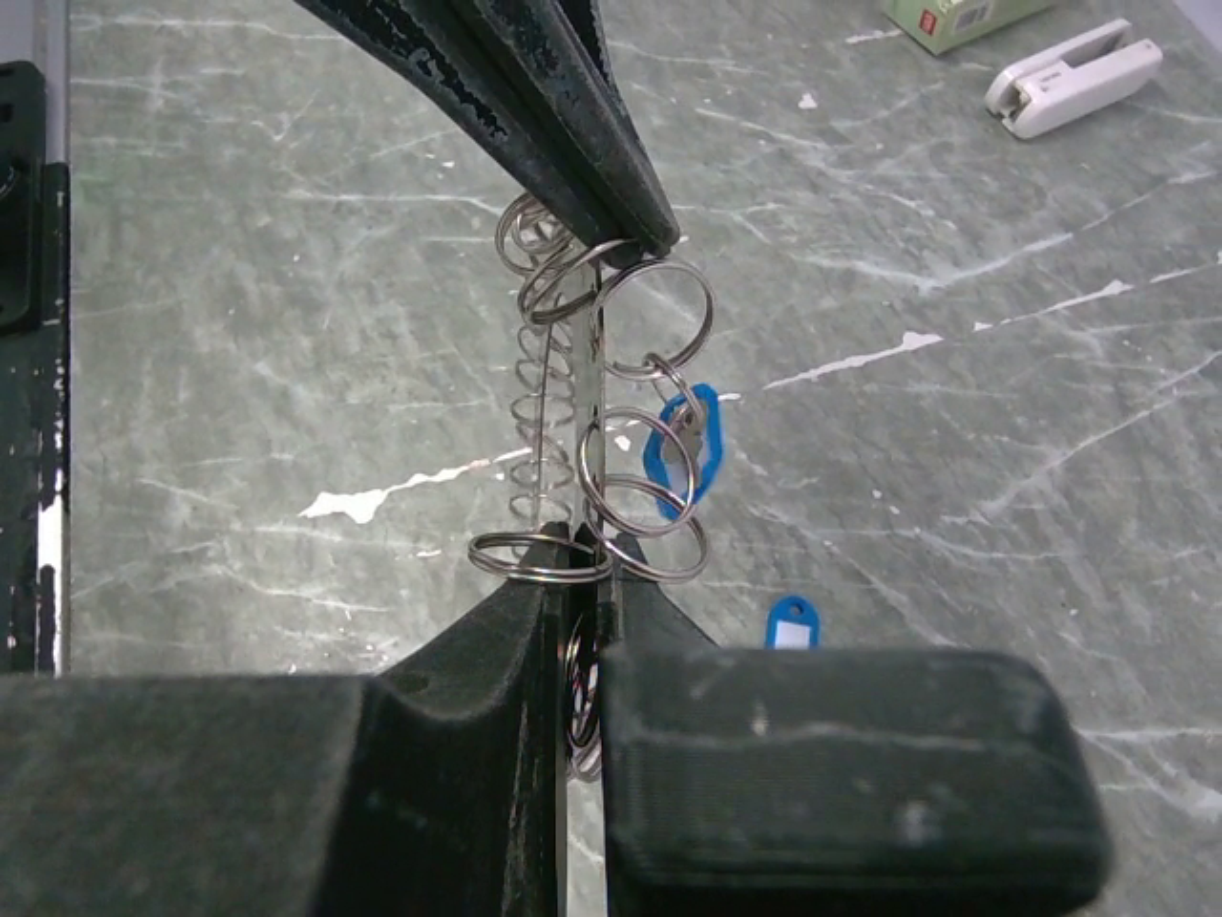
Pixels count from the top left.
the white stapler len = 101 millimetres
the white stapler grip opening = 45 millimetres
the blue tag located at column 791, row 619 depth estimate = 324 millimetres
